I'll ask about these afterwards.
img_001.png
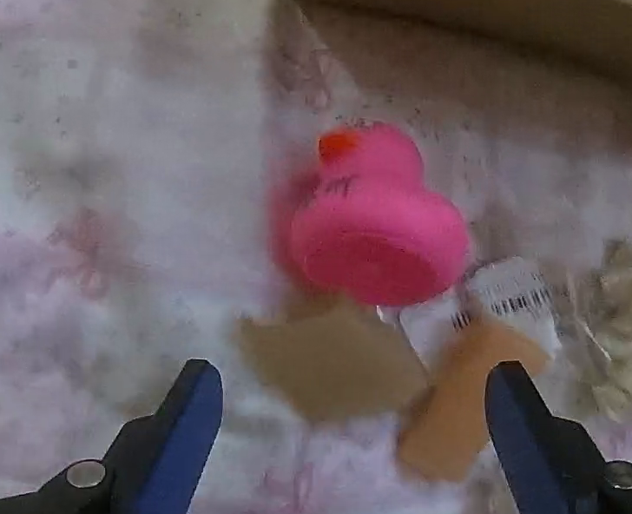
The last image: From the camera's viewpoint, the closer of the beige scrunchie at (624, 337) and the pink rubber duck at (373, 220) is the pink rubber duck.
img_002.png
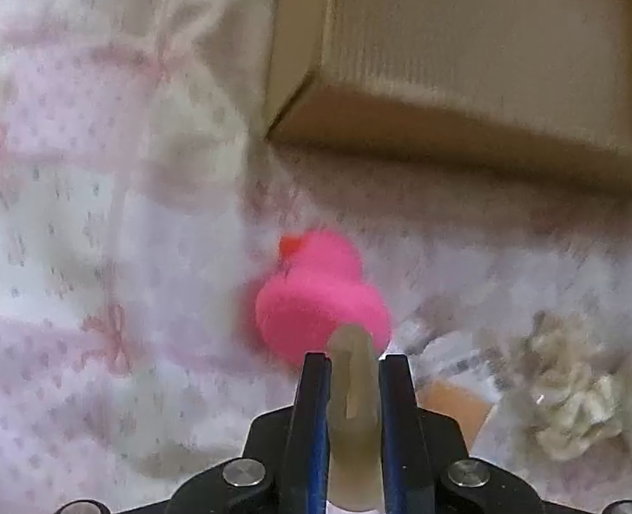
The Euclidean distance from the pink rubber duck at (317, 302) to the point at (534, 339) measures 4.1 inches.
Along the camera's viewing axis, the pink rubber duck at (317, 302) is 6.5 inches out.
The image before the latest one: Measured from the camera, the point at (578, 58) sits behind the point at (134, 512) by 3.5 inches.
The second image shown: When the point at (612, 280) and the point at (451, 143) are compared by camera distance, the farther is the point at (612, 280).
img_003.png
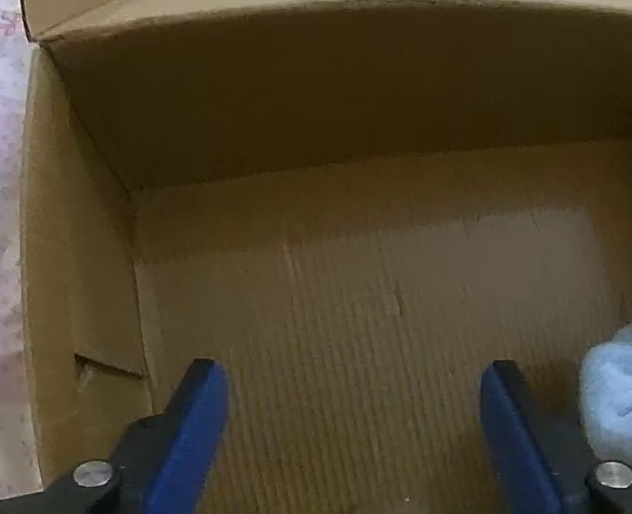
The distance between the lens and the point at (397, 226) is 9.0 inches.
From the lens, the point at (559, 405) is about 8.2 inches away.
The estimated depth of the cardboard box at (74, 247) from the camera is 5.5 inches.
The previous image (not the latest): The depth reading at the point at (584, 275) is 9.2 inches.
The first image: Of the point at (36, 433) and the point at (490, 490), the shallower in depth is the point at (36, 433).
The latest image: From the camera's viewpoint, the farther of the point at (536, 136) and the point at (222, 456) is the point at (536, 136).
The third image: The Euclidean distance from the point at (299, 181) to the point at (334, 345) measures 2.8 inches.
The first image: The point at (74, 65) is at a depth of 5.4 inches.
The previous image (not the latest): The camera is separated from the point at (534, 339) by 8.3 inches.
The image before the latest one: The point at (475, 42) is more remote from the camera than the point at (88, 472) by 3.5 inches.
